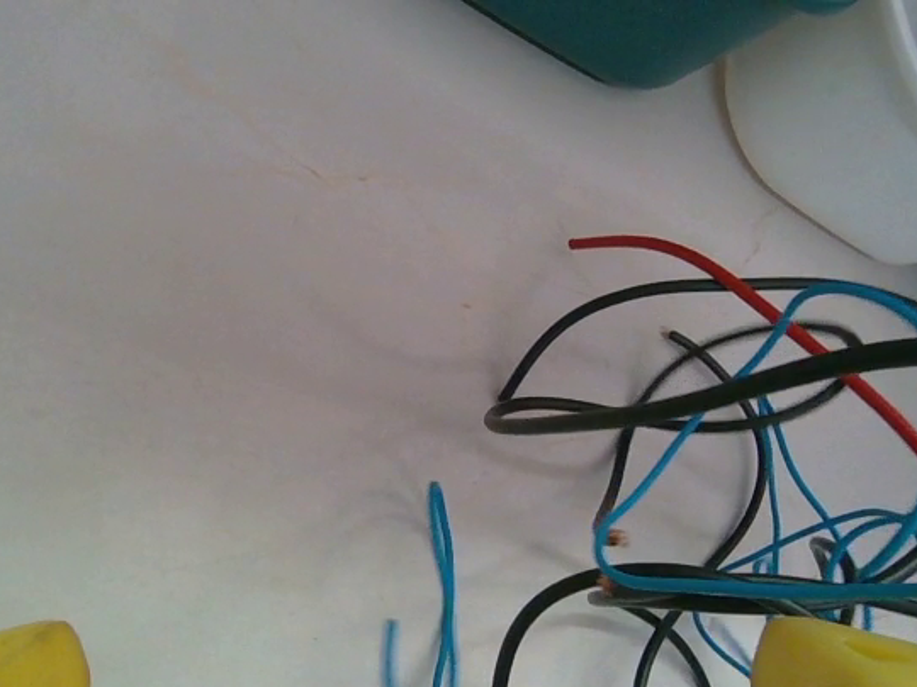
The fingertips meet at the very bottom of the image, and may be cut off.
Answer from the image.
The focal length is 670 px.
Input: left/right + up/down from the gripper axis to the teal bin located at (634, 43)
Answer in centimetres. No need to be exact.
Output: 6 cm right and 8 cm up.
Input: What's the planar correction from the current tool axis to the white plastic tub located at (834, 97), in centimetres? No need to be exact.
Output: 14 cm right and 7 cm up.
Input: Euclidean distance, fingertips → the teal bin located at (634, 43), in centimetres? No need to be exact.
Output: 19 cm.
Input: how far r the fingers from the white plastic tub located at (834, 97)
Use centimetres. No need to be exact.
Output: 23 cm.
